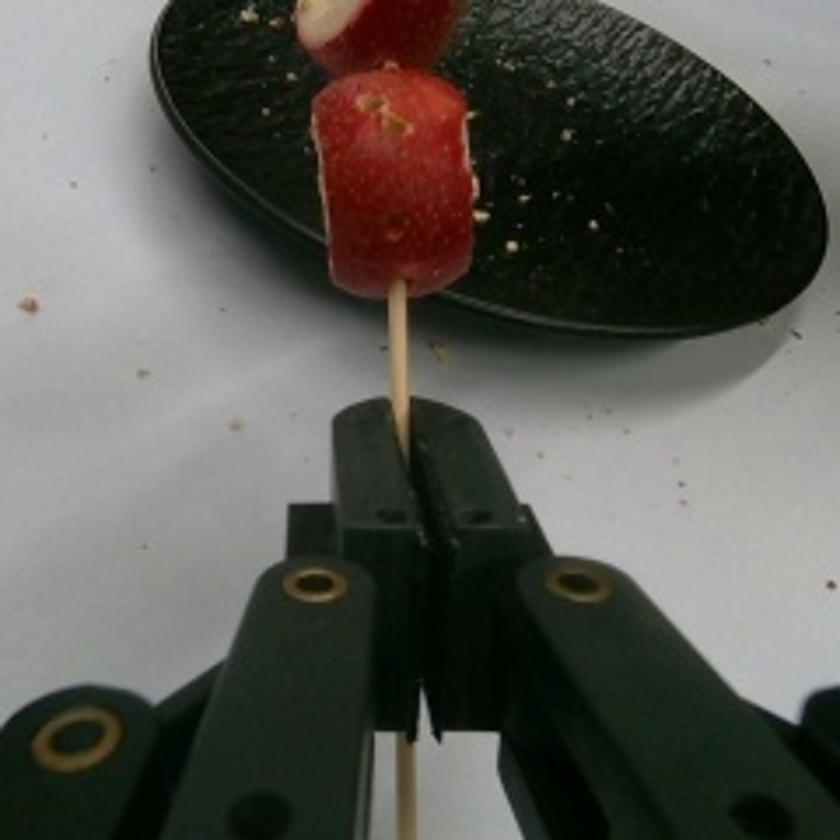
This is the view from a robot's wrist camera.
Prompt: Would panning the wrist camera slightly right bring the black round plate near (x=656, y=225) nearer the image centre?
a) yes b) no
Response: a) yes

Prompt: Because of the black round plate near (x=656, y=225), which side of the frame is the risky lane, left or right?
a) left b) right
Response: b) right

